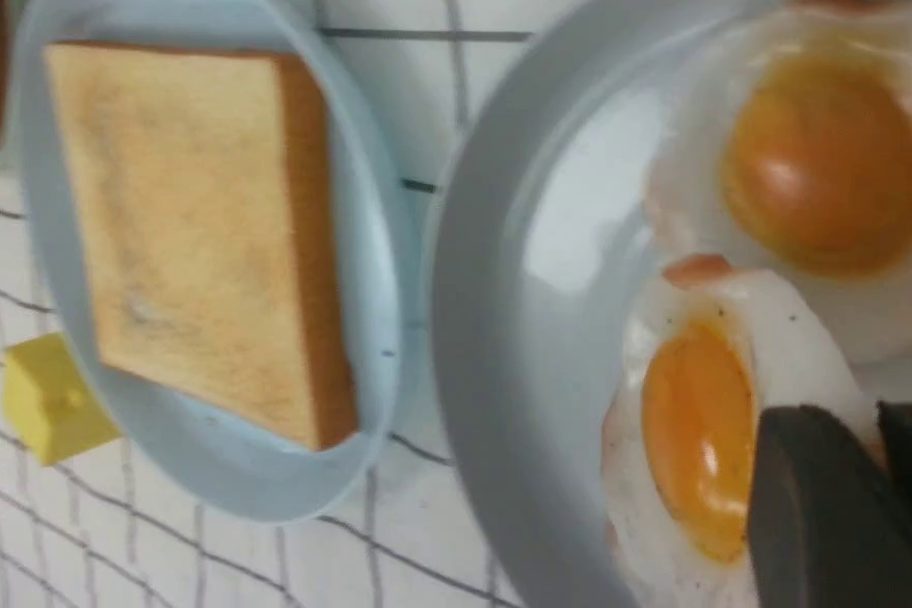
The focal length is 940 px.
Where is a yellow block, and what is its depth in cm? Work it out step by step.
Location: (56, 417)
Endpoints: (15, 345), (78, 452)
Size in pixels = √((78 - 15)² + (452 - 345)²) = 124 px
True size ≈ 4.9 cm
Distance = focal length · true size / size in pixels = 940 · 4.9 / 124 = 37.1 cm
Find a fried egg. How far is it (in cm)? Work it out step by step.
Location: (887, 164)
Endpoints: (882, 0), (882, 358)
Size in pixels = 358 - 0 = 358 px
True size ≈ 6.4 cm
Distance = focal length · true size / size in pixels = 940 · 6.4 / 358 = 16.8 cm
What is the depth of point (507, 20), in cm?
22.2
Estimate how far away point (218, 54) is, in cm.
26.8
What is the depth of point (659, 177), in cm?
19.9
